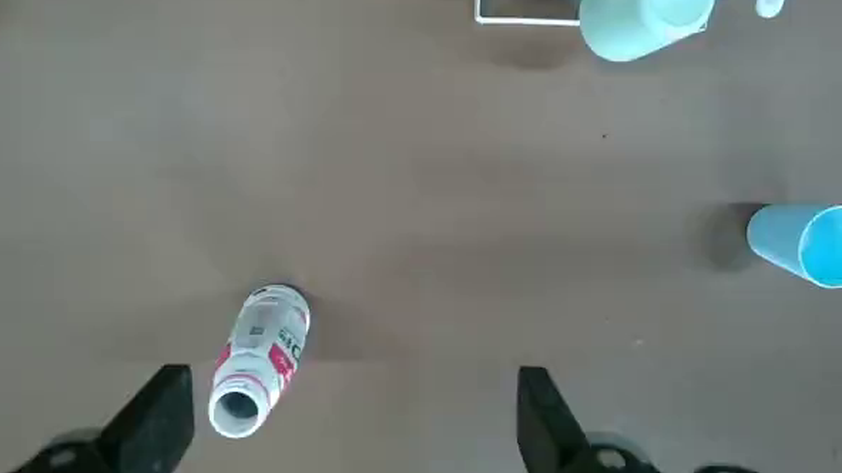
The arm's lateral step to align the jaws with the bottle at pixel (260, 359) is 89 mm to the left.
The range from the camera to the bottle at pixel (260, 359) is 401 mm.
